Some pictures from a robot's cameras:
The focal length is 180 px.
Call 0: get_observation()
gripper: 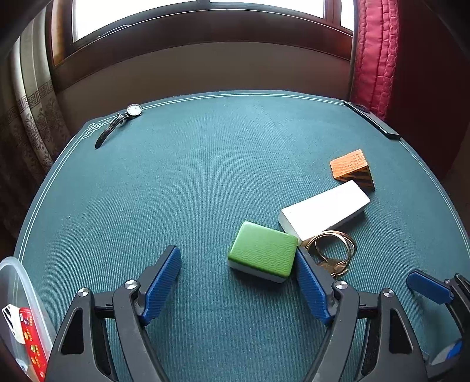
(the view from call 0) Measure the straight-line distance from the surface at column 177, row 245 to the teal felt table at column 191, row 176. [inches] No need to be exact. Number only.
3
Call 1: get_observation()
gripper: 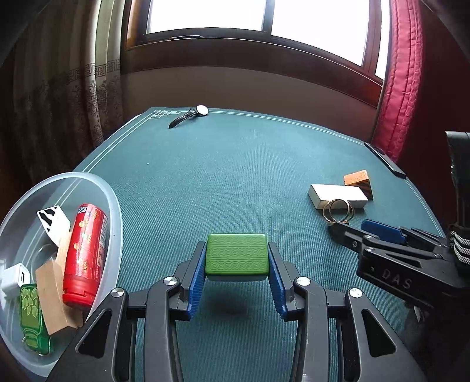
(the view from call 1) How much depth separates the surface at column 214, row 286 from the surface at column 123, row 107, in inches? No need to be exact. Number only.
18
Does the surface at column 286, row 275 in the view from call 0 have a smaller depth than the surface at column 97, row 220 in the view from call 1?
Yes.
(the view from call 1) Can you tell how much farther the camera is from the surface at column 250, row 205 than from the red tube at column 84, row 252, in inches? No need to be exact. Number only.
4
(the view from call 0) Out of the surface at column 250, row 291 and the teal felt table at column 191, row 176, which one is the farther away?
teal felt table at column 191, row 176
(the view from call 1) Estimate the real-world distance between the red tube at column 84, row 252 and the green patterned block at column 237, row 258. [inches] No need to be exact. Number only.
4
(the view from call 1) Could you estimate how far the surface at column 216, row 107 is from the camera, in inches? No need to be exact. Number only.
24
